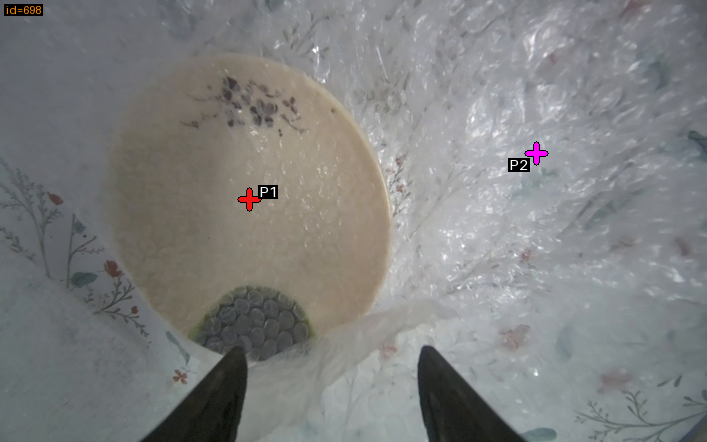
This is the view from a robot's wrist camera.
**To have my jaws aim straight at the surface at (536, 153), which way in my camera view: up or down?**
Up.

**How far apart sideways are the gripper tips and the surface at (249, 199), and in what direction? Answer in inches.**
1.9 inches to the left.

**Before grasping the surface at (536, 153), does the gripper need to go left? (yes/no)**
No.

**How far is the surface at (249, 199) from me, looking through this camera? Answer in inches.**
~5.4 inches.

